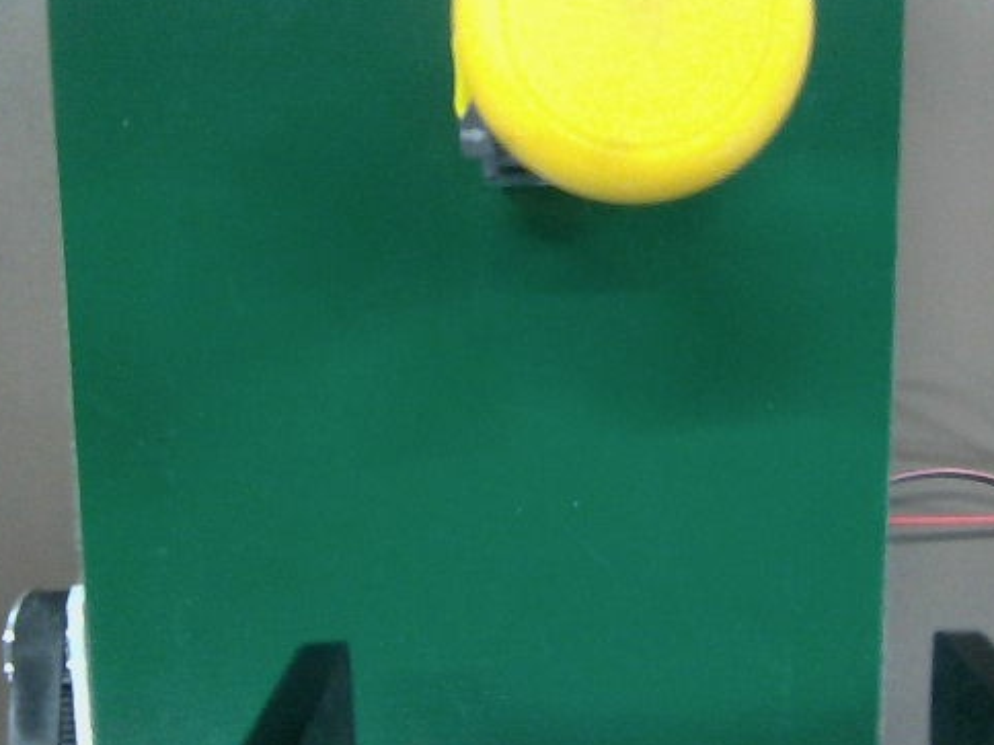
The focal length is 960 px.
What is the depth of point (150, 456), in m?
0.167
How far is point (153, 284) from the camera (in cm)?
16.4
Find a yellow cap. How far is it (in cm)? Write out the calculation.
Pixel: (631, 1)
Edge pixels: (452, 16), (814, 16)
Size in the image = 814 - 452 = 362 px
Actual size ≈ 4.6 cm
Distance = focal length * actual size / size in the image = 960 * 4.6 / 362 = 12.2 cm
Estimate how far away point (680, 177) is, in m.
0.120
